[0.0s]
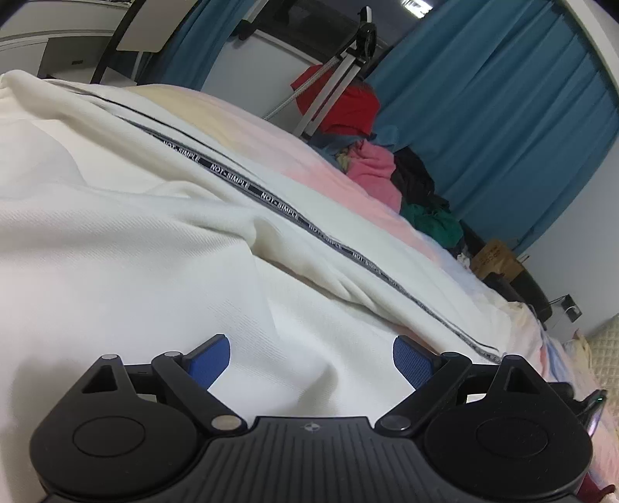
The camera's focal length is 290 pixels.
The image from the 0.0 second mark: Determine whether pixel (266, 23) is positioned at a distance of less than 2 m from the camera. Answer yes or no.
Yes
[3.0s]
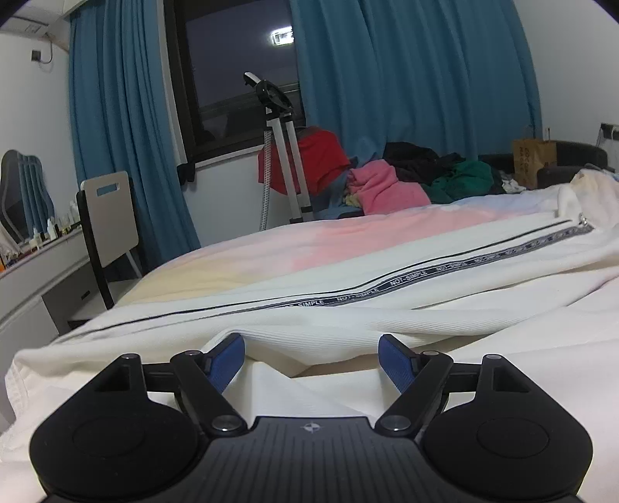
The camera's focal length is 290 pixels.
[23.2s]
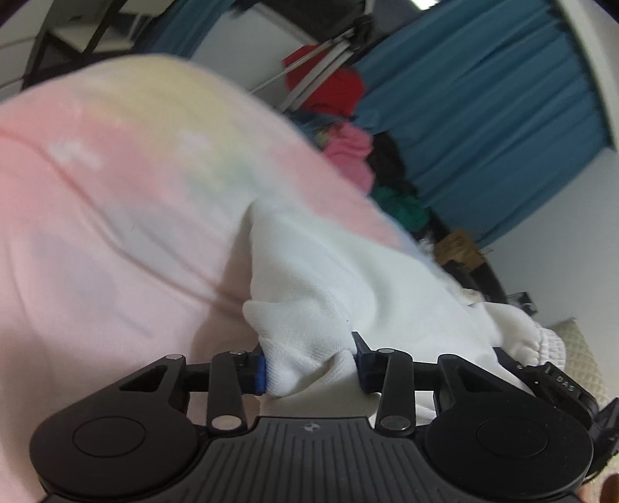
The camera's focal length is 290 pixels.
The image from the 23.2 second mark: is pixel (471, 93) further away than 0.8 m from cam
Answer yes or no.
Yes
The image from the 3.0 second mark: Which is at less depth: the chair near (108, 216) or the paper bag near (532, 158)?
chair
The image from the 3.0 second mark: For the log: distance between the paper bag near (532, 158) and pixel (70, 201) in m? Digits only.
2.78
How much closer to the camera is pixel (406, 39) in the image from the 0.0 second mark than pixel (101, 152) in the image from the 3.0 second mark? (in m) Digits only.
0.26
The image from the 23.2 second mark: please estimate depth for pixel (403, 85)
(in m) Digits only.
1.40
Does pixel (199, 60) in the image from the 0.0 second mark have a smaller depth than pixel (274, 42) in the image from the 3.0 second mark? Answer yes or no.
Yes
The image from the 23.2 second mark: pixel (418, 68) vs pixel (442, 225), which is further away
pixel (442, 225)
